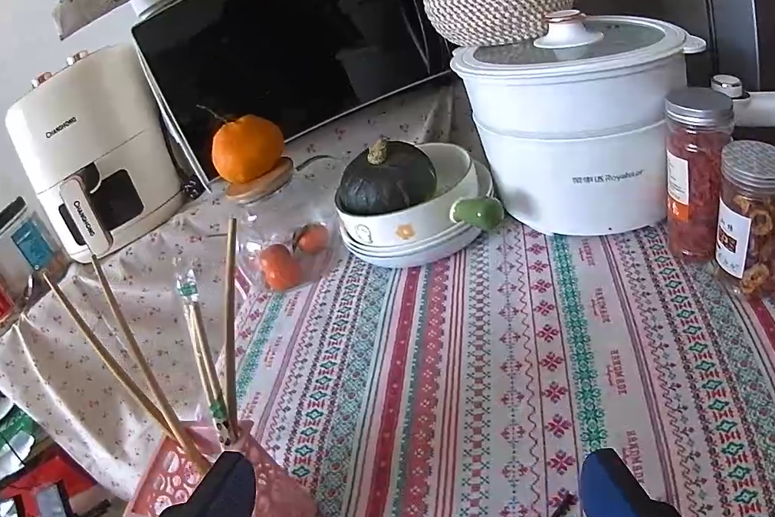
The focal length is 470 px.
Q1. If the two vertical halves of the frame changed places, would the white electric pot located at (571, 151) be found to the right of the centre line?
A1. no

Q2. A crop window starts centred on the image; to bring it closer to the white electric pot located at (571, 151), should it slide right or left?
A2. right

